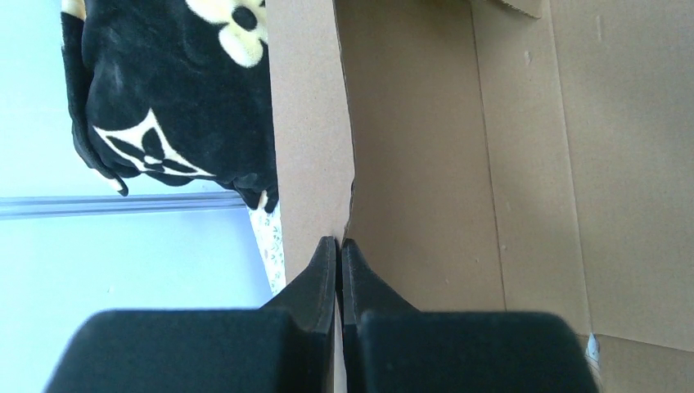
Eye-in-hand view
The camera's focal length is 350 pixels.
Input: From where the camera sits, does the surface at (409, 221) lie nearer than the surface at (171, 91)?
Output: Yep
Input: which one is more distant the surface at (302, 94) or the surface at (63, 287)
Output: The surface at (63, 287)
Input: Let me know the depth of the surface at (376, 111).
Output: Approximately 23.0 cm
Input: Camera distance of the surface at (320, 286)?
Output: Approximately 9.3 cm
Input: Let me know the depth of the surface at (29, 77).
Output: Approximately 51.4 cm
